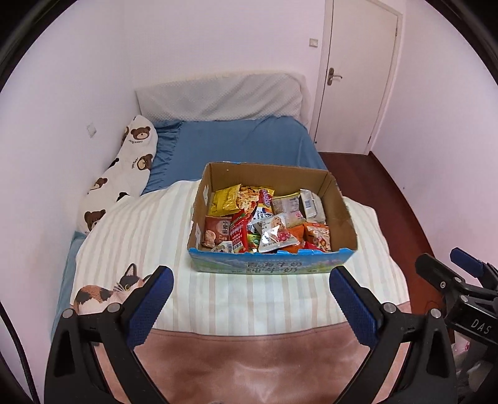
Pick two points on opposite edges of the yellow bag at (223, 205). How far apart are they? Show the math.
True span ≈ 7.4 cm
Opposite edges: (223, 216), (225, 188)
Apparent span = sqrt((225 - 223)^2 + (216 - 188)^2) = 28 px
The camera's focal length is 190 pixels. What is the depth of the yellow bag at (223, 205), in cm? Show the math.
Depth = focal length * true span / apparent span = 190 * 7.4 / 28 = 50.2 cm
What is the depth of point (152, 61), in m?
1.083
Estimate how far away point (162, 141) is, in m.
1.362
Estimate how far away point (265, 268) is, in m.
0.372
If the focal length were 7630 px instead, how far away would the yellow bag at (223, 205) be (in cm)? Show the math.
Depth = focal length * true span / apparent span = 7630 * 7.4 / 28 = 2016.5 cm
